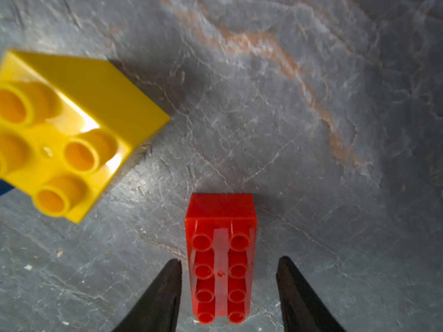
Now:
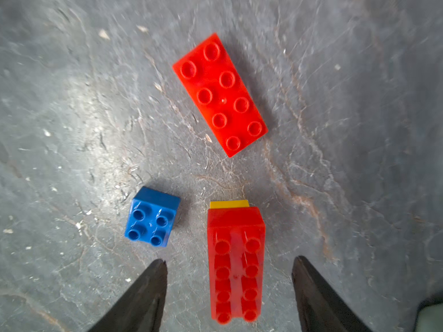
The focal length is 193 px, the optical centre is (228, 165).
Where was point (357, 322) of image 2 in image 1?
on the gripper
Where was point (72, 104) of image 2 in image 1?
out of view
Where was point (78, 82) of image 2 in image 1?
out of view
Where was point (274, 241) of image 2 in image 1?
[226, 153]
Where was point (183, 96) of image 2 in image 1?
out of view
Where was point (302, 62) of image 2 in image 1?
out of view
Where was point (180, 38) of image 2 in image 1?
out of view
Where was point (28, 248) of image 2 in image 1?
out of view
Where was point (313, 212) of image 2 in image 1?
[285, 66]
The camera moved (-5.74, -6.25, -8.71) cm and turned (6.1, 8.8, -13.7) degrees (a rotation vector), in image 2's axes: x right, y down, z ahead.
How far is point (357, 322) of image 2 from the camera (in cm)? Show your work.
Same point in image 1: it moves with the camera, so can't triangulate
Depth by eye ~ 6.2 cm
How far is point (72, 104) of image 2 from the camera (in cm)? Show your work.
Same point in image 1: out of view, so can't triangulate
Depth by eye ~ 13.2 cm
